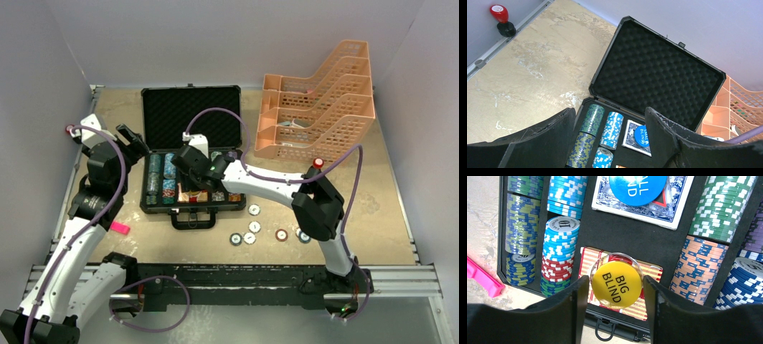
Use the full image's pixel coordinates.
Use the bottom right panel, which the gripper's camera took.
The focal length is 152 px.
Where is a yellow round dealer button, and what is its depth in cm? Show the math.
Pixel: (617, 284)
Edges: (610, 253), (624, 308)
Size in the image = sqrt((624 - 610)^2 + (308 - 253)^2) = 57 px
True size: about 6.0 cm
Depth = focal length * true size / size in the image = 152 * 6.0 / 57 = 16.0 cm
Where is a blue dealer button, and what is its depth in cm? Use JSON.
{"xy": [638, 185], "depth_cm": 13.0}
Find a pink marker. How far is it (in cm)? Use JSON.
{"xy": [484, 281], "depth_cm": 27.2}
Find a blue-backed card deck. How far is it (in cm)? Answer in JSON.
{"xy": [606, 200], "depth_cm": 15.2}
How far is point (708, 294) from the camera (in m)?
0.161
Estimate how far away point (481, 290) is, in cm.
29.1
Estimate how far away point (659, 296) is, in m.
0.092
